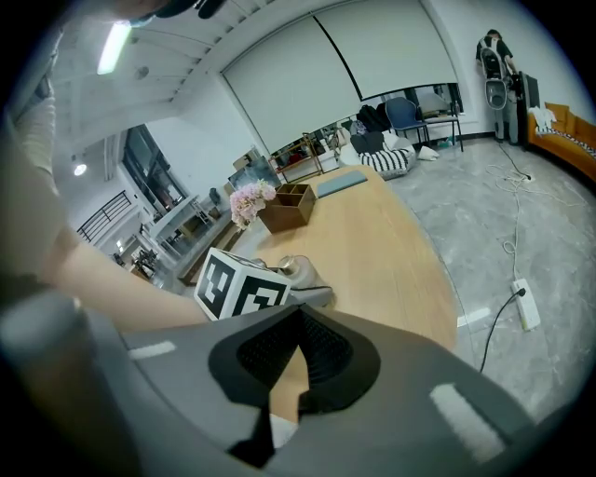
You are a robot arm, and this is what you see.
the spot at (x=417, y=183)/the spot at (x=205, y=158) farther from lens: spot at (x=205, y=158)
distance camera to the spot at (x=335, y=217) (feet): 1.4
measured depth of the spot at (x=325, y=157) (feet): 6.4
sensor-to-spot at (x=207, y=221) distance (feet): 10.0
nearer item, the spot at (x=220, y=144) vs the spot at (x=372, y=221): spot at (x=372, y=221)
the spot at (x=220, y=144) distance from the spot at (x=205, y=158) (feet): 1.7
